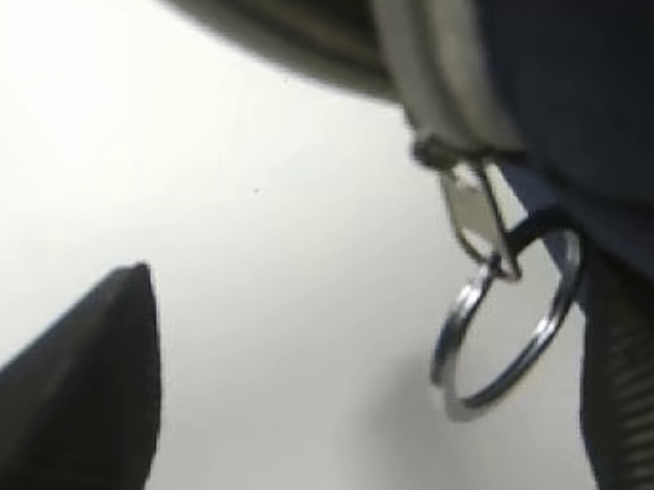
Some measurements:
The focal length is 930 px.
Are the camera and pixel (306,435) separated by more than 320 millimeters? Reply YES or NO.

NO.

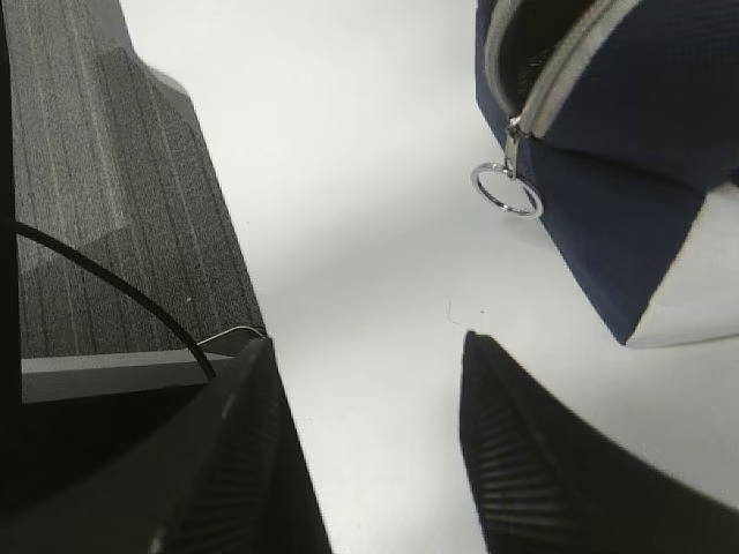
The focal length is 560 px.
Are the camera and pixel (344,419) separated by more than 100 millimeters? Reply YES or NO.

YES.

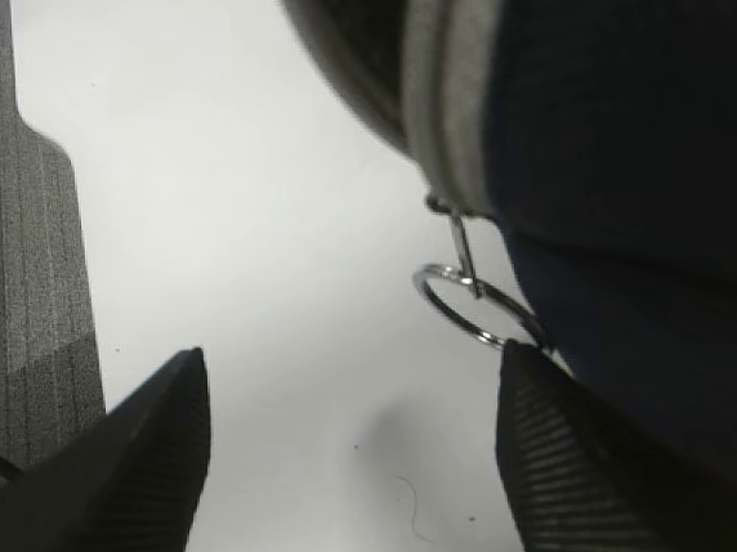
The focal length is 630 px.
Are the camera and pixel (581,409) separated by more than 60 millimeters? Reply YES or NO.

YES.

